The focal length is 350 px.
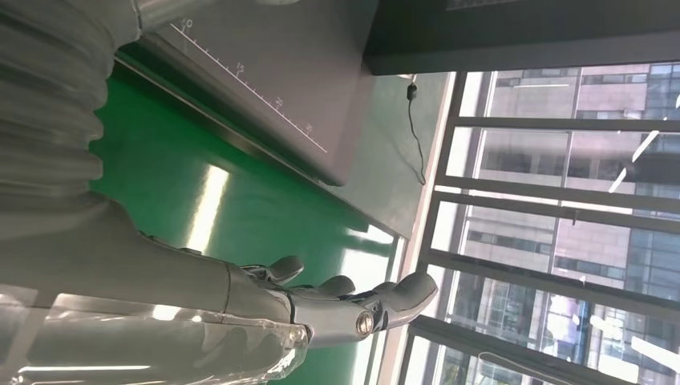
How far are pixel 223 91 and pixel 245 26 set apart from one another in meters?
0.051

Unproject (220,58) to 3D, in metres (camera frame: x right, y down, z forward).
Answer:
(-0.085, -0.099, 0.245)

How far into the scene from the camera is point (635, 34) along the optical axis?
27.3 cm

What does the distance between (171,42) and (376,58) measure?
24.2 cm

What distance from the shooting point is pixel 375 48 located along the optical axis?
396 mm

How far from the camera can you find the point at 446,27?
35.8cm

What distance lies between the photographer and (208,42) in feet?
0.770

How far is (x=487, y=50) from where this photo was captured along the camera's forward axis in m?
0.337

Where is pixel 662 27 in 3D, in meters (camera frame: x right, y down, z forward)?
(0.250, -0.131, 0.266)

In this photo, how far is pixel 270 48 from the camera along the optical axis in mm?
282

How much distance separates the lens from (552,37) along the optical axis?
304 mm

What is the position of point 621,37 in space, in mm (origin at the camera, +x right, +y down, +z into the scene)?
(229, -130, 278)

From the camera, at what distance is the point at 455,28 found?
0.353 meters

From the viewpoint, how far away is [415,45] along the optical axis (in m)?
0.373
